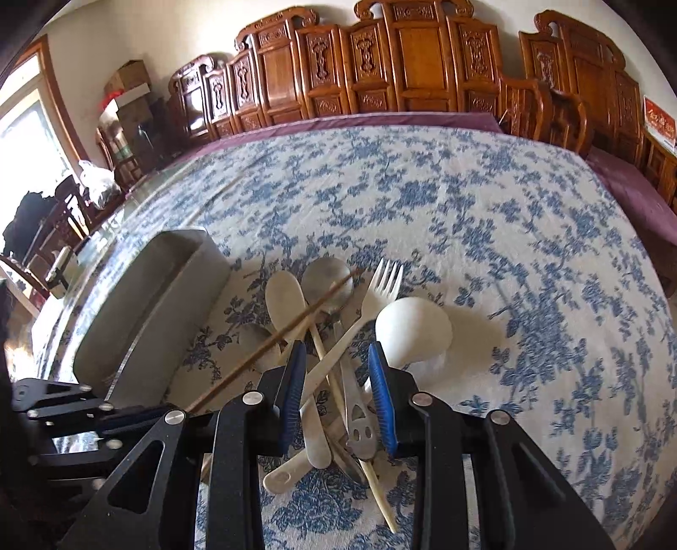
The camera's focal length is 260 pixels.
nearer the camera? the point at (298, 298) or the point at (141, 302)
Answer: Looks like the point at (298, 298).
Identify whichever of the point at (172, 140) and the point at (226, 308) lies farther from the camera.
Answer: The point at (172, 140) is more distant.
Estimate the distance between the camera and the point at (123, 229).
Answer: Maybe 18.9 in.
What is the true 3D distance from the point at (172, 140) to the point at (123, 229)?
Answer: My estimate is 58.9 in.
